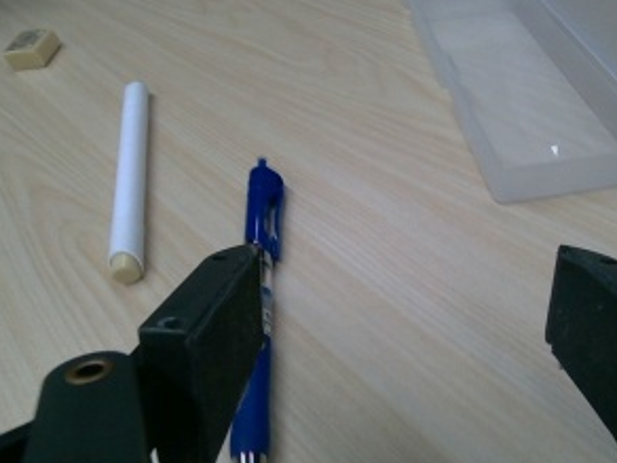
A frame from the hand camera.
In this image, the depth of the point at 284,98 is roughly eleven inches.
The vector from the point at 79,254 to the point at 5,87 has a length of seven inches.
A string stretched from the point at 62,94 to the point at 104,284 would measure seven inches.
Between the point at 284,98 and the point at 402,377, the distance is seven inches.
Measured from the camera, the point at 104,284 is eight inches away.
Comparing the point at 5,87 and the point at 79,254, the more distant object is the point at 5,87.
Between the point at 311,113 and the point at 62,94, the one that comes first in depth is the point at 311,113.
